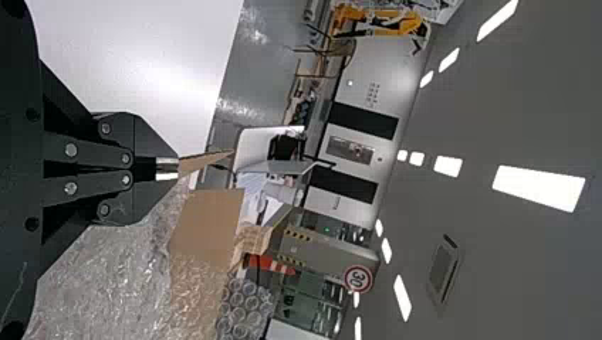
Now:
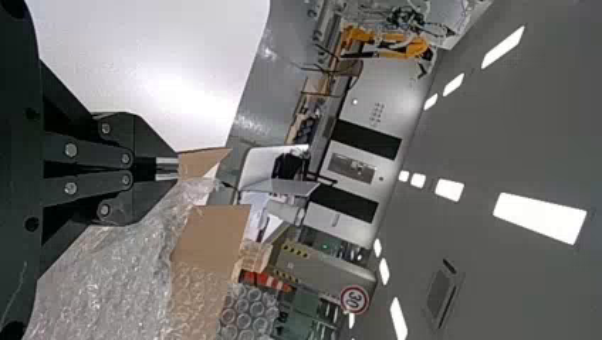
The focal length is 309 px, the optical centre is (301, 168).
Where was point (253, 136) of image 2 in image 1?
[248, 121]
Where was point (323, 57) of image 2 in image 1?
[315, 37]
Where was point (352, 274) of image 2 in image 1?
[355, 254]
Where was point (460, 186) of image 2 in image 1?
[459, 162]
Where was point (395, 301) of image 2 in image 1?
[398, 278]
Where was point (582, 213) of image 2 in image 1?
[581, 180]
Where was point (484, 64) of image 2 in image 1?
[480, 37]
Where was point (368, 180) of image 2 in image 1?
[367, 161]
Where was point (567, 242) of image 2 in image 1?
[566, 210]
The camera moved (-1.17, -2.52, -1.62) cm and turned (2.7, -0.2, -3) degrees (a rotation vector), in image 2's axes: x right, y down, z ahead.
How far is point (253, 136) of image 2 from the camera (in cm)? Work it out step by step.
Same point in image 1: (248, 121)
Lens distortion: small
Corrected for the turn = (248, 121) rotated by (-2.7, 0.2, 3) degrees = (252, 133)
Shift in y = 133 − 136 = -3 px, too small to triangulate
Depth ≈ 329.9 cm
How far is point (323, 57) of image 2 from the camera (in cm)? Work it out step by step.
Same point in image 1: (315, 37)
Lens distortion: small
Corrected for the turn = (315, 37) rotated by (-2.7, 0.2, 3) degrees = (322, 55)
Shift in y = 55 − 57 = -2 px, too small to triangulate
Depth ≈ 492.3 cm
